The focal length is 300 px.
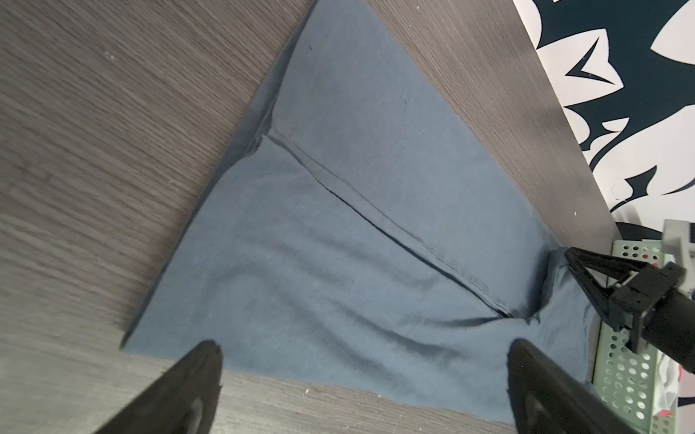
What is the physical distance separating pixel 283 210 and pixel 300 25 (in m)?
0.119

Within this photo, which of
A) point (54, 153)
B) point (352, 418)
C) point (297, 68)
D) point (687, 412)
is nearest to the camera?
point (54, 153)

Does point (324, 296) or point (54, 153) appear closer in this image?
point (54, 153)

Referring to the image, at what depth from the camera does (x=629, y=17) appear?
347 millimetres

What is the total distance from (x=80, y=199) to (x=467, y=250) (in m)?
0.304

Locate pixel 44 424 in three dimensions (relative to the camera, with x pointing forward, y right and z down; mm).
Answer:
(142, -130, 83)

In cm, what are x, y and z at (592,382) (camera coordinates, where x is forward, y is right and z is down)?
(54.8, 44.6, 28.0)

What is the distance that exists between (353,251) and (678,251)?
354 mm

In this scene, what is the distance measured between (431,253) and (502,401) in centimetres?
21.1

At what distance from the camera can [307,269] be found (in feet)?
0.681

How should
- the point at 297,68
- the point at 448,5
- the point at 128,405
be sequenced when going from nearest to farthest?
1. the point at 128,405
2. the point at 297,68
3. the point at 448,5

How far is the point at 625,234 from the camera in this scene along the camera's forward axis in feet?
2.314

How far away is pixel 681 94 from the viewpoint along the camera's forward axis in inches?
15.58

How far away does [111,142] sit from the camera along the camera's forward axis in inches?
5.72

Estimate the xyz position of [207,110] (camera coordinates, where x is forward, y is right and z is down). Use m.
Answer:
(0.167, -0.079, -0.057)

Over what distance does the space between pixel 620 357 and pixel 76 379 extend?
740mm

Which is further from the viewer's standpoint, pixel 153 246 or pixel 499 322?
pixel 499 322

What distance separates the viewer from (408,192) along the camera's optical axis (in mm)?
258

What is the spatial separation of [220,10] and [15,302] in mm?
162

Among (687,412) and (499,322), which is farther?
(687,412)

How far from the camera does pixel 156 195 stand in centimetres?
15.7

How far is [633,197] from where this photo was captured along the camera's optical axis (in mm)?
599

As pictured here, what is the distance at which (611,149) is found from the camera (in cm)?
52.3
